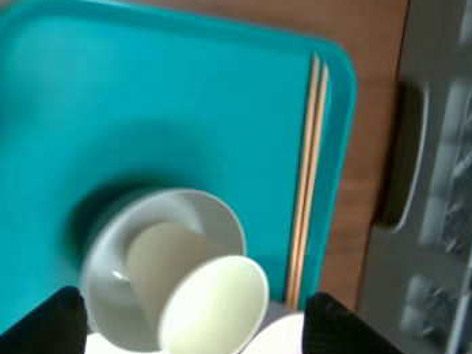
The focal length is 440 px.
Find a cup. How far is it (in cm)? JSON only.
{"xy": [200, 286], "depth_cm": 25.8}
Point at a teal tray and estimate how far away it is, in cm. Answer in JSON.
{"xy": [133, 96], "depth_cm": 30.5}
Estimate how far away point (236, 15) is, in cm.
33.1
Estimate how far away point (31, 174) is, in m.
0.284
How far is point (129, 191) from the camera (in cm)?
31.3
